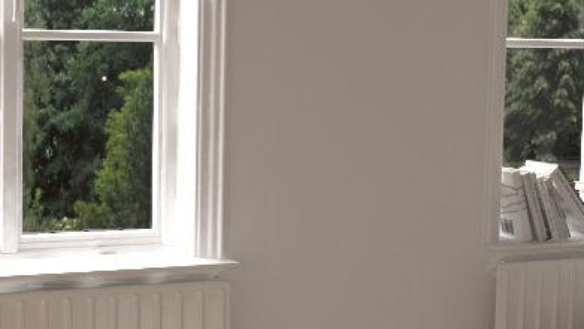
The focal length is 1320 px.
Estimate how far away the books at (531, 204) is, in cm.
446.7
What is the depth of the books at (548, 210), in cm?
448.2
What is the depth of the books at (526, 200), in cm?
445.2
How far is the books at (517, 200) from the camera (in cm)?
444.4
